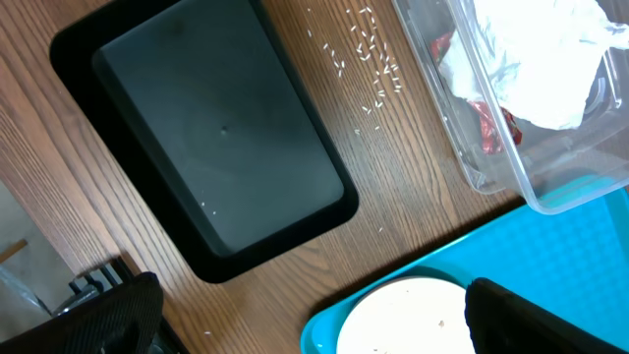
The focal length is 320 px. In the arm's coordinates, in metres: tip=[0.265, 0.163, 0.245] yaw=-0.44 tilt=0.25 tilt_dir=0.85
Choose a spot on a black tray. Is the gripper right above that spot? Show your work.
Black tray: at (237, 172)
Going straight down, the gripper lands at: (299, 157)
Gap right in the image ~ -0.067 m
Gap up in the image ~ -0.016 m
Image right, in the arm's axes = (cos(yaw), sin(yaw)) = (cos(-0.44), sin(-0.44)) = (0.905, -0.426)
Image up, in the arm's axes = (-sin(yaw), cos(yaw)) = (0.426, 0.905)
Move = gap right * image right + gap up * image up = -0.067 * (0.905, -0.426) + (-0.016) * (0.426, 0.905) = (-0.067, 0.014) m
Target = tip + move = (0.265, 0.163) + (-0.067, 0.014) = (0.198, 0.177) m
Length of the move = sqrt((-0.067)**2 + 0.014**2) = 0.068 m
Lined up (within 0.02 m)? 0.068 >= 0.02, so no
